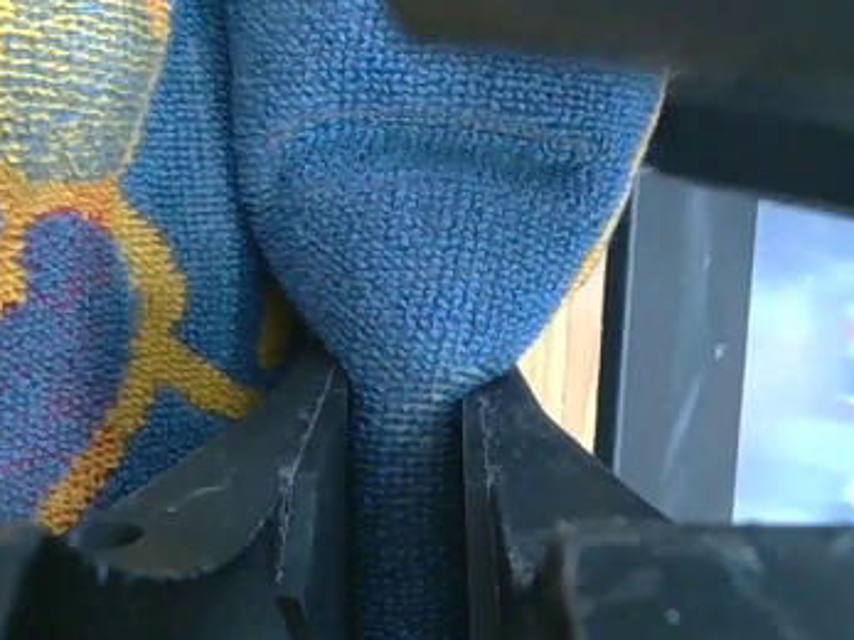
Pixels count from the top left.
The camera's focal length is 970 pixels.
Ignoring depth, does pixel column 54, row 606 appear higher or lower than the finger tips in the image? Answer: Lower.
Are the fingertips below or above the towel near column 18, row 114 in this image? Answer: Below.
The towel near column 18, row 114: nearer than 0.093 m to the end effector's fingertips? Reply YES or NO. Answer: YES.
